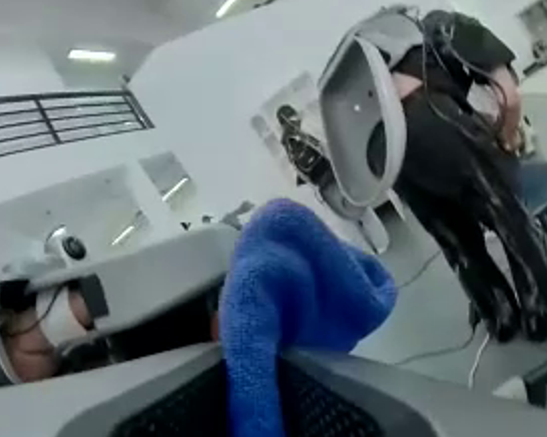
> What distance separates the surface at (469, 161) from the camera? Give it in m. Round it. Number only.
0.75
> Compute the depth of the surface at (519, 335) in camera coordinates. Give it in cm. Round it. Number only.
105
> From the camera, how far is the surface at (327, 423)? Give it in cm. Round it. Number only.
8
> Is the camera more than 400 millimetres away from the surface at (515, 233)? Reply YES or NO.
YES
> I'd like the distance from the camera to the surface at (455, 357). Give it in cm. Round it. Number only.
127
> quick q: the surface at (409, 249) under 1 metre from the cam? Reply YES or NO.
NO
